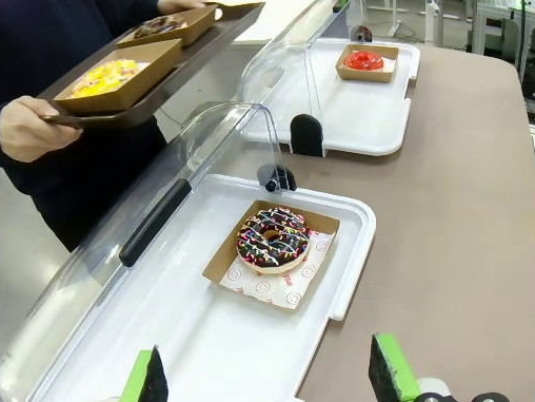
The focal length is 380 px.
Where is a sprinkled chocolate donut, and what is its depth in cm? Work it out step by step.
Pixel: (273, 238)
Edge pixels: (242, 225), (305, 256)
Apparent size = sqrt((305 - 242)**2 + (256 - 225)**2) = 70 px
Actual size ~ 9.2 cm
Depth = focal length * actual size / apparent size = 380 * 9.2 / 70 = 49.9 cm
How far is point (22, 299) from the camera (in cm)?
172.9
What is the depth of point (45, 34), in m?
0.47
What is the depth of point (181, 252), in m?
0.53
